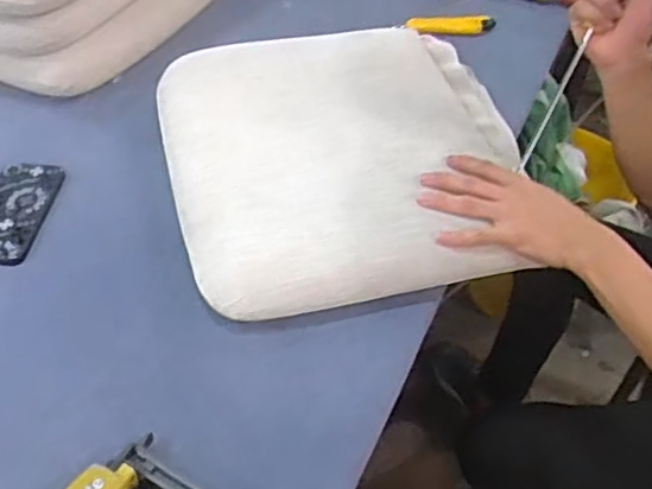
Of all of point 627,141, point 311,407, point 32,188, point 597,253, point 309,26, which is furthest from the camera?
point 309,26

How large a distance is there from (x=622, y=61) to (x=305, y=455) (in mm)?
608

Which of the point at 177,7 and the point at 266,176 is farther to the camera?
the point at 177,7

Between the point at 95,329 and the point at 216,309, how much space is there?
13.0 cm

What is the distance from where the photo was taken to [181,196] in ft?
2.869

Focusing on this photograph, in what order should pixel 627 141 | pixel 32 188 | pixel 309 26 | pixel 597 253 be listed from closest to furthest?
1. pixel 597 253
2. pixel 32 188
3. pixel 627 141
4. pixel 309 26

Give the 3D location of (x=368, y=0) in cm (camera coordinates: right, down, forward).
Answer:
(7.5, -43.2, 131.3)

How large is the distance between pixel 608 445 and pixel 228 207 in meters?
0.674

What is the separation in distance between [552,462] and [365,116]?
26.76 inches

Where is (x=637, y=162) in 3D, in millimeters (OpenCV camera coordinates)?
(434, -115, 1052)

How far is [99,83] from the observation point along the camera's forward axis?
110.4 centimetres

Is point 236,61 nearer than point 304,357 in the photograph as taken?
No

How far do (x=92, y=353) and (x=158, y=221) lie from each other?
18.6 centimetres

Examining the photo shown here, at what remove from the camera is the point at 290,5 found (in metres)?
1.293

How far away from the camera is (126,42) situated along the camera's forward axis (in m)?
1.151

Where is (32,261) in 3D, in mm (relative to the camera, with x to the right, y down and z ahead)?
(-338, 20, 836)

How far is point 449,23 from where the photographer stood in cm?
125.1

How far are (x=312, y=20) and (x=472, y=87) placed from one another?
31.2 cm

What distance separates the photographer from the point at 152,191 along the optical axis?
2.951 feet

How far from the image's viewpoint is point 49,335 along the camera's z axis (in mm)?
764

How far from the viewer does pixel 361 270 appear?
30.79 inches

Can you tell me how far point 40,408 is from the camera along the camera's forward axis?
703 millimetres
